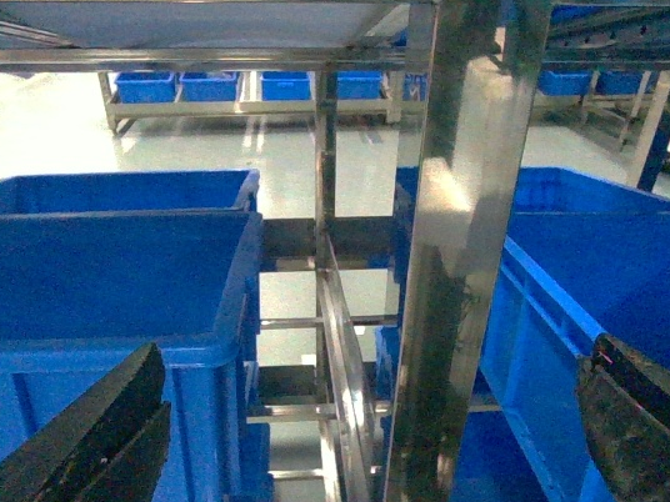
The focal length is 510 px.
- How far does pixel [499, 184] lie from the point of view of this shot (mm)?
- Roughly 183 mm.
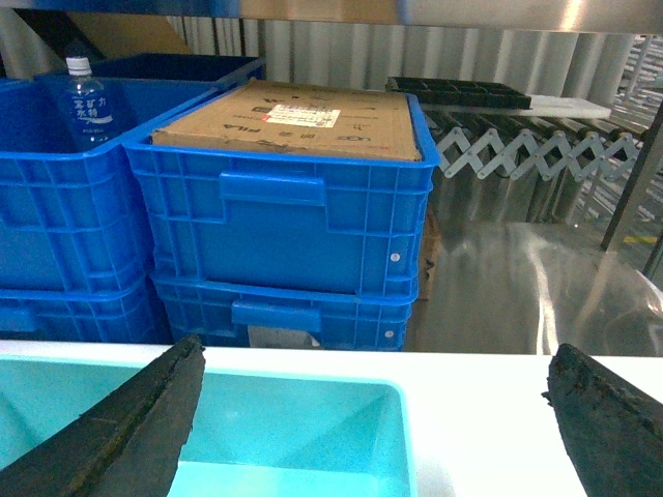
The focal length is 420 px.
- How far does pixel [57, 103] lie from the point of view of this shot (mm)?
- Roughly 724 mm.
